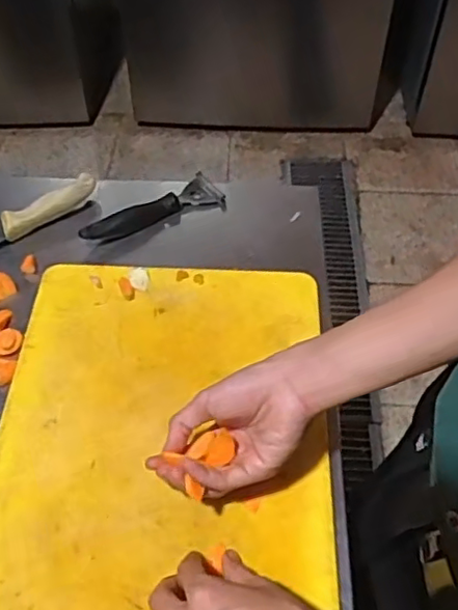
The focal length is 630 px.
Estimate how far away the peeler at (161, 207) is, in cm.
75.2
